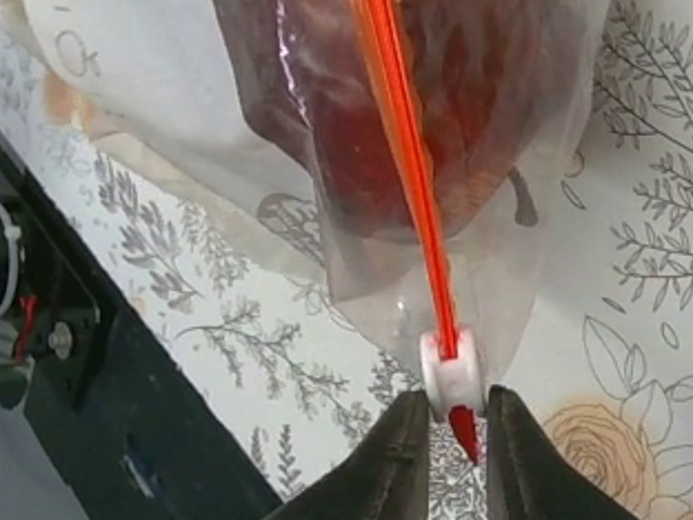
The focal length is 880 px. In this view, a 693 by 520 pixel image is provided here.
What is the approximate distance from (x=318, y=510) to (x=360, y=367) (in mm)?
222

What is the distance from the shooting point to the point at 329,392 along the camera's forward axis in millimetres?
326

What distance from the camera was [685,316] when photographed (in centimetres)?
22.0

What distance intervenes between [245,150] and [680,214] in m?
0.124

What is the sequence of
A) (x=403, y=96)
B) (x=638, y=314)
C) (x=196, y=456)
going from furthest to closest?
1. (x=196, y=456)
2. (x=638, y=314)
3. (x=403, y=96)

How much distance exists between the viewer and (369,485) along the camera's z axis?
9.9 centimetres

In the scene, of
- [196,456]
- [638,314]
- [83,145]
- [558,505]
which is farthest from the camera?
[83,145]

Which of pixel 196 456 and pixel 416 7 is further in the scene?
pixel 196 456

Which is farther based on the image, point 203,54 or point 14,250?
point 14,250

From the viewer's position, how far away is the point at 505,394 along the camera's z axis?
0.136 meters

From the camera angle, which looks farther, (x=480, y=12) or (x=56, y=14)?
(x=56, y=14)

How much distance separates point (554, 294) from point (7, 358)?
0.382 meters

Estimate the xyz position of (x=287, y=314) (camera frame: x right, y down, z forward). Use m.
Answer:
(-0.022, 0.021, 0.344)

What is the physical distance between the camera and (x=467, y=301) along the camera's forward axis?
0.493 feet

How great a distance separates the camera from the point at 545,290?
9.96 inches

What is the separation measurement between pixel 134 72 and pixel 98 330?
1.019 feet

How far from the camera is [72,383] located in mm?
471

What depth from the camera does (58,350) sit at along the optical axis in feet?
1.551

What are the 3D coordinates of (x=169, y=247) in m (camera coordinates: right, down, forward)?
(-0.078, -0.005, 0.407)

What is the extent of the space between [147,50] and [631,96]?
0.134 m

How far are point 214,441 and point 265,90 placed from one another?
0.873ft

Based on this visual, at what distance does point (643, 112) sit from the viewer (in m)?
0.229

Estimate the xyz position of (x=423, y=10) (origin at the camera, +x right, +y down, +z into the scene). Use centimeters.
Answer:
(1.2, -3.9, 13.9)
